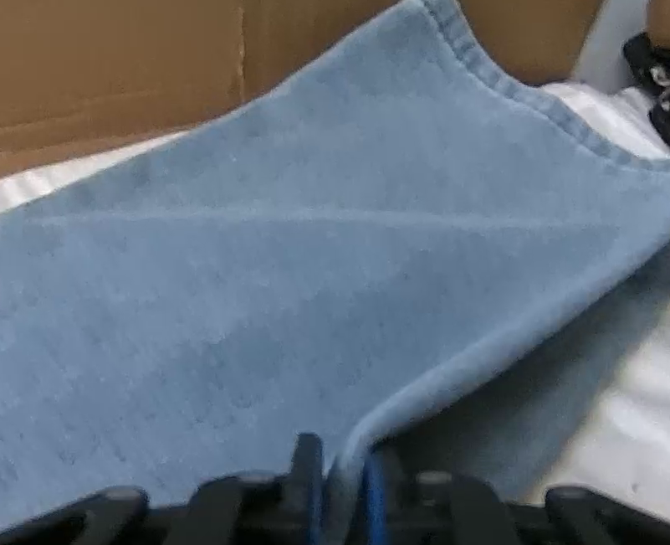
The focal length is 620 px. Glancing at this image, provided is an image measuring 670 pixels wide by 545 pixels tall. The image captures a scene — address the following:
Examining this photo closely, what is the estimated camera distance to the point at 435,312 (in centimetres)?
22.8

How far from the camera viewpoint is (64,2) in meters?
0.270

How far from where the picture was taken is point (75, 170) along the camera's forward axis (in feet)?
0.921

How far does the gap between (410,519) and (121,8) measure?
28.5 centimetres

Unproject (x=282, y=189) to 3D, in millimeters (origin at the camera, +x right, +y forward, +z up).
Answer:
(-23, 265, 36)

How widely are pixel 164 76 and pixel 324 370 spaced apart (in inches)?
7.85

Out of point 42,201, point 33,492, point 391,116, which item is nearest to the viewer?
point 33,492

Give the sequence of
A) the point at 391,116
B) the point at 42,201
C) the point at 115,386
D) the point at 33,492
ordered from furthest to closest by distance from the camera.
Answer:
the point at 391,116
the point at 42,201
the point at 115,386
the point at 33,492

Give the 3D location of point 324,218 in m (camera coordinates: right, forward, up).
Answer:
(-0.004, 0.253, 0.022)

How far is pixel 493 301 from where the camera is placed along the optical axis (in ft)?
0.755

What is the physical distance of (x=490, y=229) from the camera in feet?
0.824

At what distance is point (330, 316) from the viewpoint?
22.5cm

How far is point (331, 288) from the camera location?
23.1 cm

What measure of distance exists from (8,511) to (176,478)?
0.187ft

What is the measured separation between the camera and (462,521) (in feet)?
0.273

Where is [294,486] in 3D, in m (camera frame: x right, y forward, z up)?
(-0.007, 0.101, -0.037)

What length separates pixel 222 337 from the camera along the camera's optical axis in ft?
0.705

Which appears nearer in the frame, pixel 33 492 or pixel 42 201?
pixel 33 492

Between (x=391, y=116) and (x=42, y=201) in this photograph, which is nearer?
(x=42, y=201)

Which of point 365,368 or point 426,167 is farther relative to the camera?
point 426,167

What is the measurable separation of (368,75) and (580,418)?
193 mm

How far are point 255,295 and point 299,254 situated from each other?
0.026 metres

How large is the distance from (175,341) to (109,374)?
26 mm
